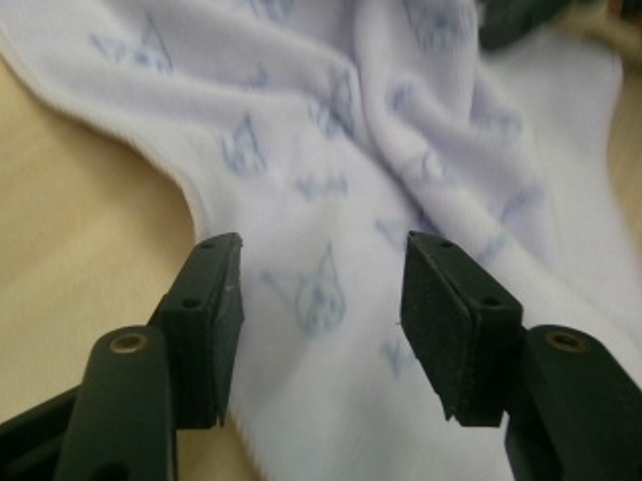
(1) Guess how far the spot at [442, 245] is from the lens. Measure in centimetres. Digits only.
Solution: 9.4
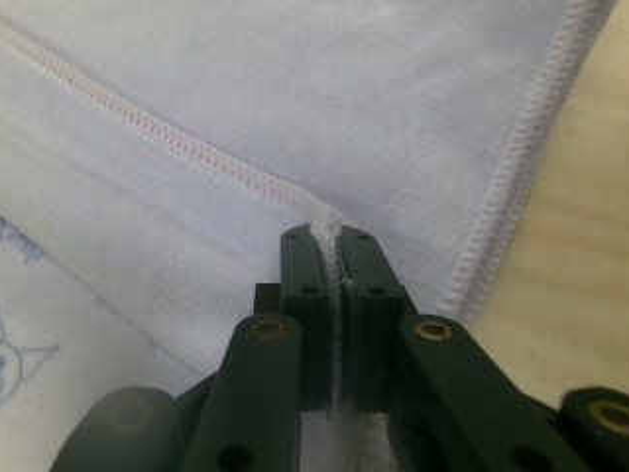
(2) Guess how far the spot at [250, 48] is from the lens. Measure in centimetres. Digits only.
Solution: 16.2
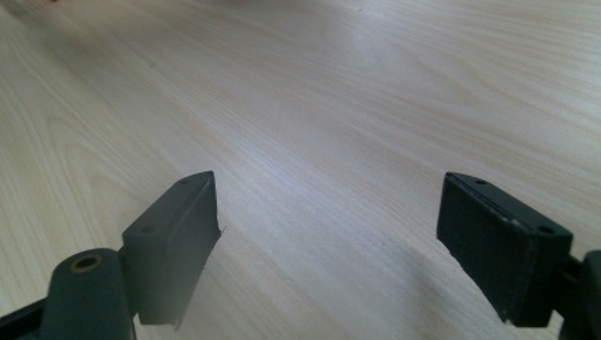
(3) Guess how far the spot at [346, 74] is from the lens. Measure in centimetres. Digits only.
Solution: 19.4
